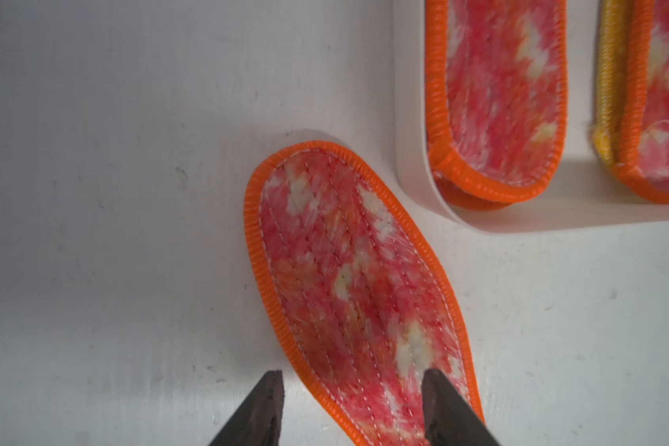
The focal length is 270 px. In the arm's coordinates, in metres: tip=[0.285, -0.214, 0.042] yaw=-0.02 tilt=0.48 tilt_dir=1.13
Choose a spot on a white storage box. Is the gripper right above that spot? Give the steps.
White storage box: pixel (583, 200)
Where the gripper would land: (326, 346)
Gap right in the image ≈ 0.139 m
Gap up in the image ≈ 0.059 m
Image right, in the arm's axes = (cos(yaw), sin(yaw)) = (cos(-0.02), sin(-0.02)) = (1.000, -0.020)
Image up, in the arm's axes = (-sin(yaw), cos(yaw)) = (0.020, 1.000)
Move = gap right · image right + gap up · image up = 0.139 · (1.000, -0.020) + 0.059 · (0.020, 1.000) = (0.140, 0.056) m
Goal = tip + move = (0.285, -0.214) + (0.140, 0.056) = (0.425, -0.158) m
Distance to move = √(0.140² + 0.056²) = 0.151 m
Lined up (within 0.02 m)? 0.151 ≥ 0.02, so no
